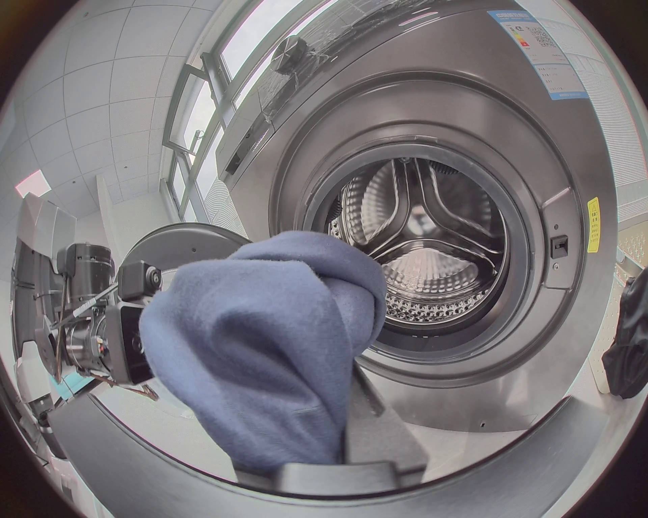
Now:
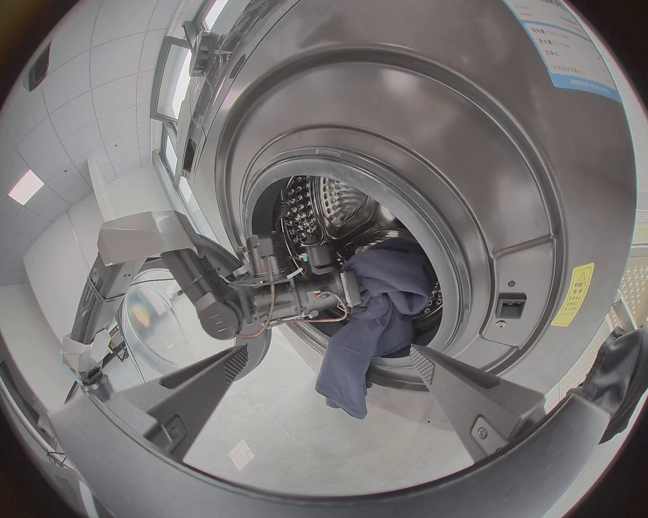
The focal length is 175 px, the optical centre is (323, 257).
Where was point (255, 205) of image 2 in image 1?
[325, 196]
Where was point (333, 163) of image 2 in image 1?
[429, 146]
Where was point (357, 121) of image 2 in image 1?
[446, 119]
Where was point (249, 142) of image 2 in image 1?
[334, 134]
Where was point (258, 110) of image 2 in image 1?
[353, 105]
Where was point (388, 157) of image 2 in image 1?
[469, 143]
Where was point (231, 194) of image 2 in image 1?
[290, 189]
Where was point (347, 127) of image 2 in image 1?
[438, 122]
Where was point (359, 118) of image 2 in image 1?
[448, 117]
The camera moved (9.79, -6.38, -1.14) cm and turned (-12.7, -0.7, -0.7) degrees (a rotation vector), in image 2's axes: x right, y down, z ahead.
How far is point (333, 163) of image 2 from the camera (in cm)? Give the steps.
In image 1: (429, 146)
Lens distortion: too large to triangulate
Depth by eye ≈ 11.9 cm
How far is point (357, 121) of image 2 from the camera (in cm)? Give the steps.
In image 1: (446, 119)
Lens distortion: too large to triangulate
Depth by eye ≈ 9.5 cm
